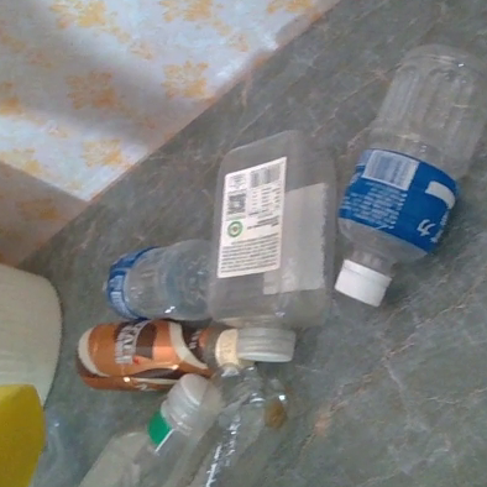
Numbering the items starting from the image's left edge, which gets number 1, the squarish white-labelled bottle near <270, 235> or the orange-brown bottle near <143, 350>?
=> the orange-brown bottle
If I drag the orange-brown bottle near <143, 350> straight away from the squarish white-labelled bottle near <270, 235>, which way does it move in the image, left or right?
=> left
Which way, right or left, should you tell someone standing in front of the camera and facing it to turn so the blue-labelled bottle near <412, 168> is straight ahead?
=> left
